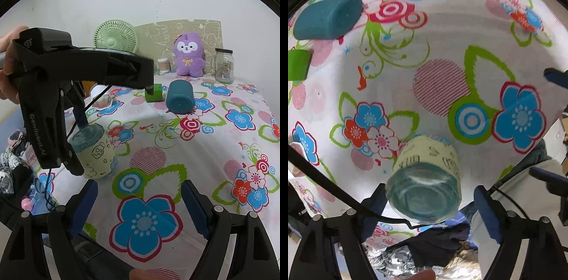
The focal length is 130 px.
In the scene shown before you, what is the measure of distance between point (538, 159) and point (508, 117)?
0.264 m

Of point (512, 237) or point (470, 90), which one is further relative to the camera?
point (470, 90)

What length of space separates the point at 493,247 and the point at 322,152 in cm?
38.3

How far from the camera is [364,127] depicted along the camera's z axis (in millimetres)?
148

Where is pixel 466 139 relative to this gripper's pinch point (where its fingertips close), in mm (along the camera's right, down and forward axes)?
(41, -46, 18)

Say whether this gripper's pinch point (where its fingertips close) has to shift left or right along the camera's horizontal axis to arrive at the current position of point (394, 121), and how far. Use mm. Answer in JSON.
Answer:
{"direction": "left", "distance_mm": 39}

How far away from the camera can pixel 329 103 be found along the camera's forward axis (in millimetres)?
138

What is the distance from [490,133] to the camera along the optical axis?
14.1 centimetres

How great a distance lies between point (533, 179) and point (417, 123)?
293mm

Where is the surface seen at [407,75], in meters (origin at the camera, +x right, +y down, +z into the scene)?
(-0.021, -0.067, 0.126)

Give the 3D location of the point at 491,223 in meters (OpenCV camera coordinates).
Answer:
(0.043, 0.055, 0.068)

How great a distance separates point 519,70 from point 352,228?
0.208m

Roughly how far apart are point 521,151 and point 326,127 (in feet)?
0.906

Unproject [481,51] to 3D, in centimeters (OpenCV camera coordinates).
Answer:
(5.5, -9.6, 11.0)

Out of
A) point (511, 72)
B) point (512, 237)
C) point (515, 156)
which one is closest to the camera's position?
point (512, 237)

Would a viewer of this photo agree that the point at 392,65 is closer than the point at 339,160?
Yes

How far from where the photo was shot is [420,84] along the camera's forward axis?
0.128 meters

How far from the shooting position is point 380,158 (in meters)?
0.162

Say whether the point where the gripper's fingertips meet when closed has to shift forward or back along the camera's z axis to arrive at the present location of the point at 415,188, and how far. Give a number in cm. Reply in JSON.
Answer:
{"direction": "back", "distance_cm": 4.2}

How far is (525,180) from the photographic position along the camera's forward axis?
24.6 cm

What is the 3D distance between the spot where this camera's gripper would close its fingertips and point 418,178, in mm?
50

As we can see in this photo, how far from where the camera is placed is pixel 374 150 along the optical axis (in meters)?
0.158

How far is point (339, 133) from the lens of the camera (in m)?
0.153

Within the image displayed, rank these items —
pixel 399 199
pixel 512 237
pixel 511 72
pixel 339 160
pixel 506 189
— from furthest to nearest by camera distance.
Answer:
pixel 506 189, pixel 339 160, pixel 511 72, pixel 399 199, pixel 512 237

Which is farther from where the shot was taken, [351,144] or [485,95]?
[351,144]

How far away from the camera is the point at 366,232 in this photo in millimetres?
63

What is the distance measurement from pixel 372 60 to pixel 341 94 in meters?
0.059
